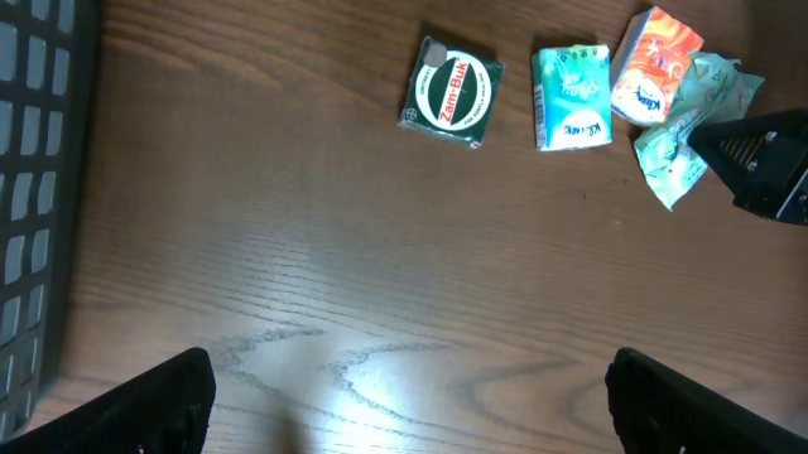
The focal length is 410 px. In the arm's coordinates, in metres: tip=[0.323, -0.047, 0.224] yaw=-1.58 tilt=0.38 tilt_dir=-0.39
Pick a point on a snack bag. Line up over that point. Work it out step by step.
Snack bag: pixel (660, 42)
Going straight down, the gripper lands at: (362, 239)
Gap right in the image ≈ 0.221 m
Gap up in the image ≈ 0.152 m
Image right, in the arm's axes = (cos(yaw), sin(yaw)) = (cos(-1.58), sin(-1.58)) = (-0.009, -1.000)
Image up, in the arm's axes = (-sin(yaw), cos(yaw)) = (1.000, -0.009)
Move = gap right × image right + gap up × image up = 0.221 × (-0.009, -1.000) + 0.152 × (1.000, -0.009) = (0.150, -0.222) m
Target = tip + move = (0.323, -0.047) + (0.150, -0.222) = (0.473, -0.269) m
Distance to move = √(0.150² + (-0.222)²) = 0.268 m
Already lined up (within 0.02 m)? 0.268 ≥ 0.02, so no
